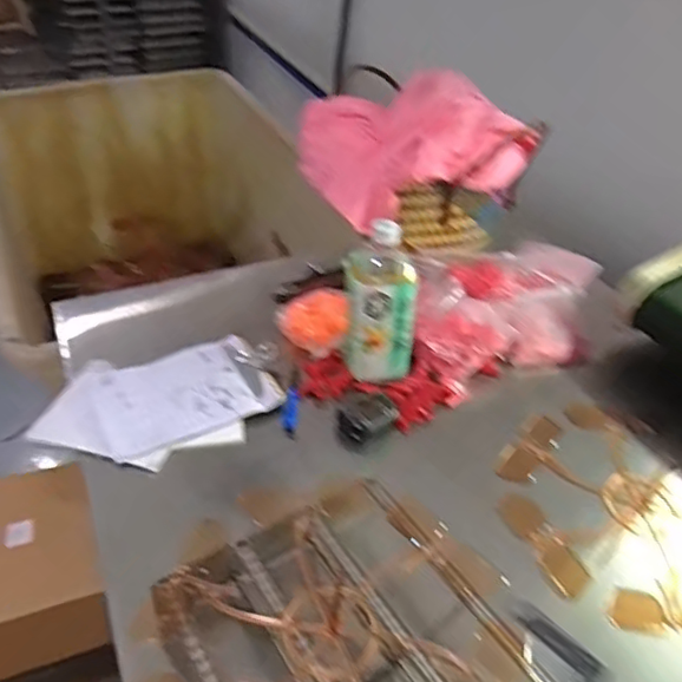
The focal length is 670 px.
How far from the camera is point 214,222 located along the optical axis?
2.300 metres

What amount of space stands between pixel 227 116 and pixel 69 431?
163.0 centimetres

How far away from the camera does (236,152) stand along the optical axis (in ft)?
7.422

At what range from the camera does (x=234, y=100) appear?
7.239 feet

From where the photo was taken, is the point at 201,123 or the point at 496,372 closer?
the point at 496,372

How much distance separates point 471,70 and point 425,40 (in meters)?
0.186

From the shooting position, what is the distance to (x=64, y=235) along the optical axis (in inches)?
86.27

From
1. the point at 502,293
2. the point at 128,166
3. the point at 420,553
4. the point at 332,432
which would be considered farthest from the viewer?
the point at 128,166

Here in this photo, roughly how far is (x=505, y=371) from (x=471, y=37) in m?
1.693

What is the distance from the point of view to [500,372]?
0.943 m

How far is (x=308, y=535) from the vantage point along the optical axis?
2.120ft

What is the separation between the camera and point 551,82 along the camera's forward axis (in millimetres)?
2283

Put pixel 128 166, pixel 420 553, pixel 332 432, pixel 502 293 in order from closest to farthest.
pixel 420 553
pixel 332 432
pixel 502 293
pixel 128 166

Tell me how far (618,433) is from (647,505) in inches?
4.30

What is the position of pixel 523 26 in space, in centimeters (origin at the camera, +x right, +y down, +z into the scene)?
(60.4, -104.2, 222.5)

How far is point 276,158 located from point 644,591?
6.268 feet

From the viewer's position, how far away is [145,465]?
0.767 meters

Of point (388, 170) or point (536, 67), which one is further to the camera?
point (536, 67)

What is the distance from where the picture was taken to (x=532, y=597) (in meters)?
0.670

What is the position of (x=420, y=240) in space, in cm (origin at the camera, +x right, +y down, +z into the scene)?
(12.0, -15.2, 101.3)

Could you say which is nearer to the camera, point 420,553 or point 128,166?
point 420,553

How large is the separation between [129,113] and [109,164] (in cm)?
17.1

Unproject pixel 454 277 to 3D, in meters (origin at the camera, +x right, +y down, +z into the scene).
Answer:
(0.168, -0.093, 0.992)
